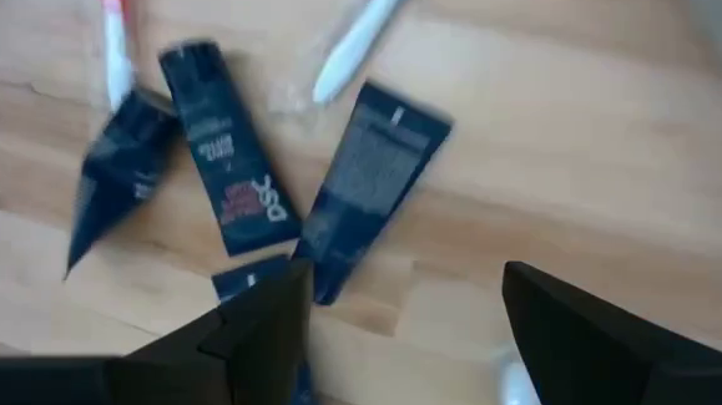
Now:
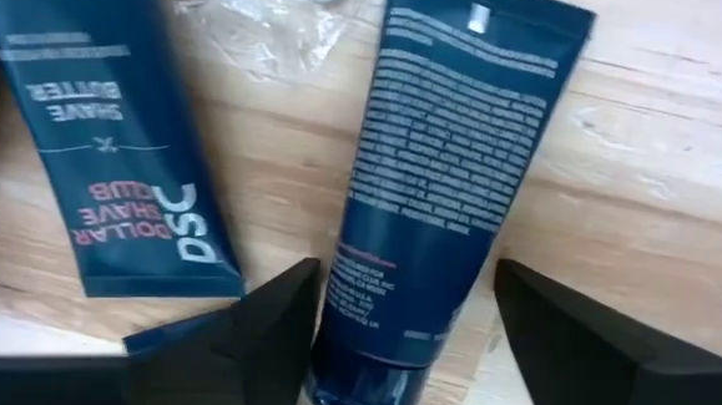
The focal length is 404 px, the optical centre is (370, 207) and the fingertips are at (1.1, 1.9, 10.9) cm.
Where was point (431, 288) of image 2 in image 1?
[356, 234]
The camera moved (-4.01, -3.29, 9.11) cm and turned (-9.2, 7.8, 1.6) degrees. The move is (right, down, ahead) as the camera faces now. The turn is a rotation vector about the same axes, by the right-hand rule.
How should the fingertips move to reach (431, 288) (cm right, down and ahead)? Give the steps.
Match in image 1: (356, 234)
Lens distortion: small
With the camera's turn undone = (356, 234) rotated by (9.2, -7.8, -1.6) degrees = (300, 170)
Parallax in x = 300 - 431 = -131 px
Pixels from centre = 300 - 370 = -70 px
Depth = (focal length * move right - pixels from centre * move ahead) / parallax = (404 * (-4.01) - (-70) * 9.11) / (-131) = (-1620.04 - (-637.7)) / (-131) = -982.34 / (-131) = 7.5 cm
Right of the camera = (x - centre x) * depth / focal length = (431 - 370) * 7.5 / 404 = 1.1 cm
Down from the camera = (y - centre y) * depth / focal length = (288 - 207) * 7.5 / 404 = 1.5 cm
Offset = (right, down, depth) - fingertips = (1.1, 1.5, 7.5) - (1.1, 1.9, 10.9) = (0.0, -0.4, -3.4) cm
If I closed now, would that point be between the fingertips? maybe
